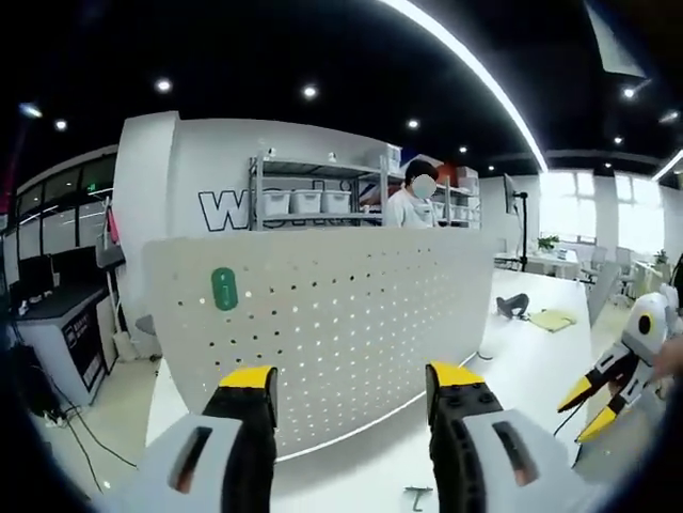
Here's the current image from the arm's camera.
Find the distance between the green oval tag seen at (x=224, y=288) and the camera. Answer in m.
0.21 metres.
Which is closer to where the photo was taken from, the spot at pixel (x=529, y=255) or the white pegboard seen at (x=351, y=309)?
The white pegboard seen at (x=351, y=309).
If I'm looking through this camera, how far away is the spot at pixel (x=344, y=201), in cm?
239 centimetres.
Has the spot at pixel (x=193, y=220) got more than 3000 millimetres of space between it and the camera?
No.
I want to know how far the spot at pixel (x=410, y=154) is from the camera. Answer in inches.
151 inches.
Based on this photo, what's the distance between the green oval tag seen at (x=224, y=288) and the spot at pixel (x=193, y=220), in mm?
2477 millimetres.
